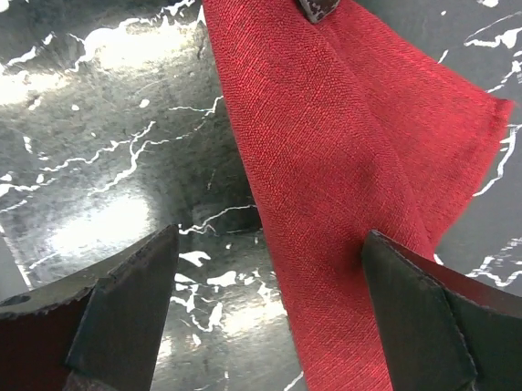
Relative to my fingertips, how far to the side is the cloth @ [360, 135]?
right 40 millimetres
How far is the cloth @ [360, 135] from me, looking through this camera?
150 millimetres
